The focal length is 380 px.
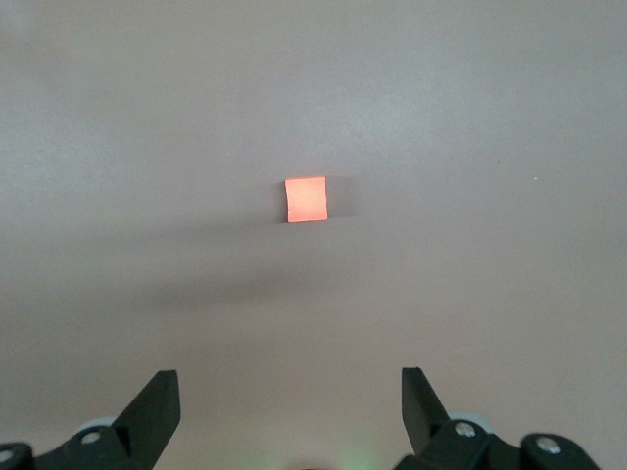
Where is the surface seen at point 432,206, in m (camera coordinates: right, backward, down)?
(0.189, -0.614, -0.049)

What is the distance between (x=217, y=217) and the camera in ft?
2.042

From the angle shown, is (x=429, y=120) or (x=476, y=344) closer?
(x=429, y=120)

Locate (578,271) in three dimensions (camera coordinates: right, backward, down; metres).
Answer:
(0.441, -0.630, 0.059)

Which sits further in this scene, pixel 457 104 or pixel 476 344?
pixel 476 344

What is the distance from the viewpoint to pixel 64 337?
26.24 inches

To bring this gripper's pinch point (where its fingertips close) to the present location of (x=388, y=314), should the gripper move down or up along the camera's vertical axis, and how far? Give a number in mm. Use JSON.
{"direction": "down", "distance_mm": 75}

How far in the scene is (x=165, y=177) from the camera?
611mm

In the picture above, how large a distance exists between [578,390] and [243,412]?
60.5 cm

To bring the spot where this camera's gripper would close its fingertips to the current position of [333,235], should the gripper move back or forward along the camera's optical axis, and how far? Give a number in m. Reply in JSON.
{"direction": "forward", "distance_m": 0.462}

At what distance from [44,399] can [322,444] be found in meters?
0.519

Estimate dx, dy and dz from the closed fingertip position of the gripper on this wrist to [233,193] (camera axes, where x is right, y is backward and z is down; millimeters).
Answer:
(-123, -451, -130)

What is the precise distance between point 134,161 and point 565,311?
0.763 metres

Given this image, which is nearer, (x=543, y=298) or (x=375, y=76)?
(x=375, y=76)

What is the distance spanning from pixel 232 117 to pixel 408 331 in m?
0.460

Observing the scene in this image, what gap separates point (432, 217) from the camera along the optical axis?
617 millimetres

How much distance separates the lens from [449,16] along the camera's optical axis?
0.557 meters

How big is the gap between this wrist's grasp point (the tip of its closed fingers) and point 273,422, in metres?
0.605

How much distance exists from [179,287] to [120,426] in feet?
1.843

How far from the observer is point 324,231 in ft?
2.048

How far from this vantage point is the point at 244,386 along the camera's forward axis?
681 mm

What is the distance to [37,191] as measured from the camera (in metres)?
0.618

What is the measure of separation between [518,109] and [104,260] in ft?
2.351

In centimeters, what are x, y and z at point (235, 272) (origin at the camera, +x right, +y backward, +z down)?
(-13.6, -64.0, 6.1)

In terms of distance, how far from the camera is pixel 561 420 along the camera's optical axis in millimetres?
685
